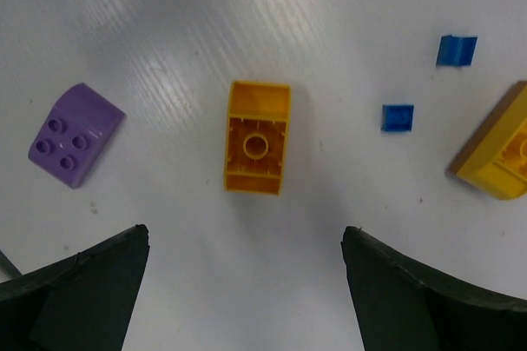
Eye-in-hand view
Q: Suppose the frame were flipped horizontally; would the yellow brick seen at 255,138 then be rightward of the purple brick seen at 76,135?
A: No.
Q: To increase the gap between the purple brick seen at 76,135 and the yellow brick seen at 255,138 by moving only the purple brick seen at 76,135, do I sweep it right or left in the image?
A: Left.
